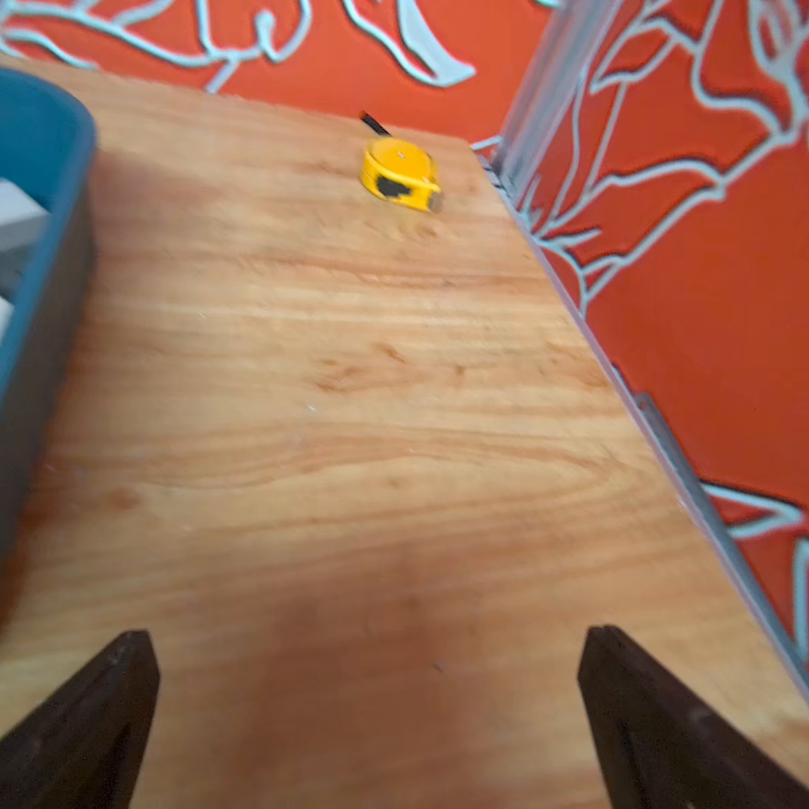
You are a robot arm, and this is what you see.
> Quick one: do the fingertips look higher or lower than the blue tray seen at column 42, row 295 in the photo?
The fingertips are lower in the photo.
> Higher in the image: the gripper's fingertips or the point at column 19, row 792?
The gripper's fingertips are higher in the image.
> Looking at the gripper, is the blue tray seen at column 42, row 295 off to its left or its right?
I'd say left.
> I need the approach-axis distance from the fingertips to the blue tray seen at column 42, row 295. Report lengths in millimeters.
Approximately 70 mm.
